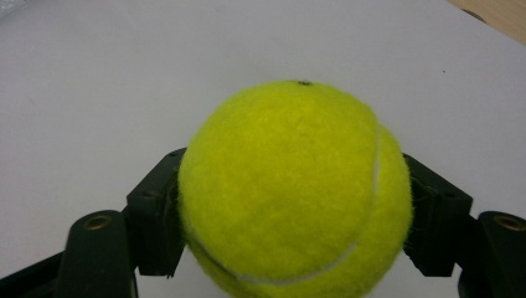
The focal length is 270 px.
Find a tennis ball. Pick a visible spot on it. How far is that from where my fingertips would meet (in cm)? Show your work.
Where the fingertips would meet: at (283, 164), depth ≈ 11.2 cm
Tennis ball: at (294, 194), depth ≈ 5.9 cm
Forward = object depth − fingertip depth = 5.9 − 11.2 = -5.3 cm
Right of the fingertips ≈ -0.2 cm
Down from the fingertips ≈ 0.3 cm
Distance = √(forward² + right² + down²) = √((-5.3)² + (-0.2)² + 0.3²) = 5.3 cm
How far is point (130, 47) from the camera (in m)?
0.215
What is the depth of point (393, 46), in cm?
22.2
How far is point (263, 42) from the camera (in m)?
0.220
